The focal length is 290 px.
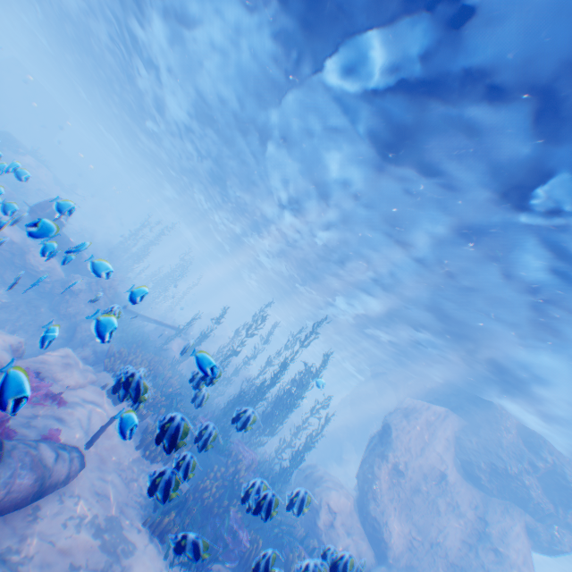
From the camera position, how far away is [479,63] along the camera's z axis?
639 centimetres

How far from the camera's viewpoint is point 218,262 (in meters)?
57.1

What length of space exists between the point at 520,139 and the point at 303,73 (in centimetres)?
708

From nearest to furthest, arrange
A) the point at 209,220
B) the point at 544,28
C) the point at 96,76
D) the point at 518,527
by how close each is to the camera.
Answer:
the point at 544,28, the point at 518,527, the point at 96,76, the point at 209,220

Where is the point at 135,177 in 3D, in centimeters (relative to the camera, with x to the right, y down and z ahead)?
(-2917, -2104, 5541)

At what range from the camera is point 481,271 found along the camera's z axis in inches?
418

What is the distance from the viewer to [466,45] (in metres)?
6.33

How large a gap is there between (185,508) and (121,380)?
5976 millimetres

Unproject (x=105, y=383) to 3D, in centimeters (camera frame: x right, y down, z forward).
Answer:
(-646, 351, 1027)

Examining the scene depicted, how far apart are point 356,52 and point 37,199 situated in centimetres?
3074

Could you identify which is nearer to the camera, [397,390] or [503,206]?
[503,206]

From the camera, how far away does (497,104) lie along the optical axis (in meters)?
6.68

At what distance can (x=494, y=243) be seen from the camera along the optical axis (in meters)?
9.38

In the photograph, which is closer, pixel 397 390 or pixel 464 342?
pixel 464 342

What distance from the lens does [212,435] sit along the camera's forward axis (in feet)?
18.7

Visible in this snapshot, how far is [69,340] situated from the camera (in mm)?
15125

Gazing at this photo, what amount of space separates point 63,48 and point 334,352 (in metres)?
44.9

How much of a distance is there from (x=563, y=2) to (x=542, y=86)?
1.33 meters

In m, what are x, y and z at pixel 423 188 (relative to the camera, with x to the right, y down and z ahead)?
(4.71, -3.36, 9.82)

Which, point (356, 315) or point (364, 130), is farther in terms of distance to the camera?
point (356, 315)

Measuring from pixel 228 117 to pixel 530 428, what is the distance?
24.2 meters

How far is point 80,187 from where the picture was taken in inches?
1981

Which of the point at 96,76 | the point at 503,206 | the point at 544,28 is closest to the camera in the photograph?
the point at 544,28
